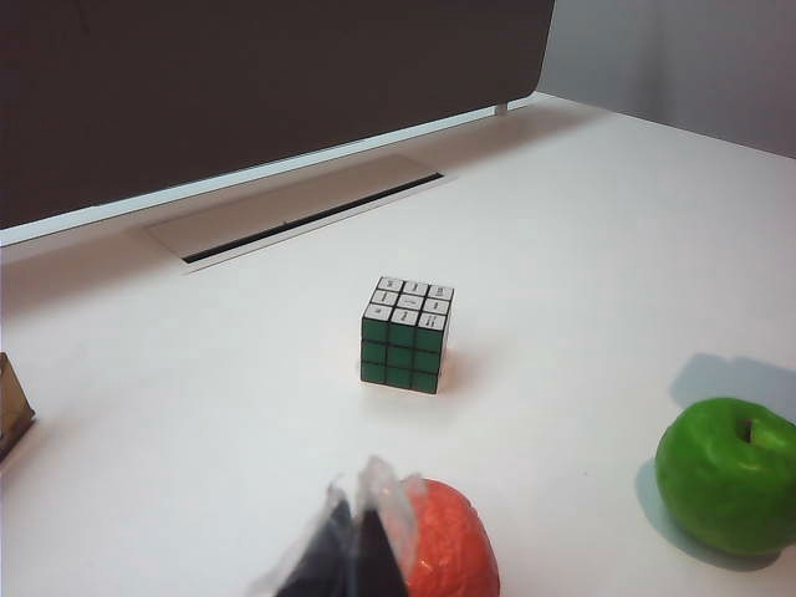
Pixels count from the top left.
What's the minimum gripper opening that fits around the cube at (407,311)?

Approximately 5.8cm.

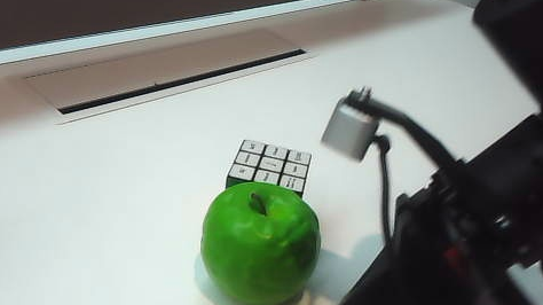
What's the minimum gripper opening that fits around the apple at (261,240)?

Approximately 7.5cm.

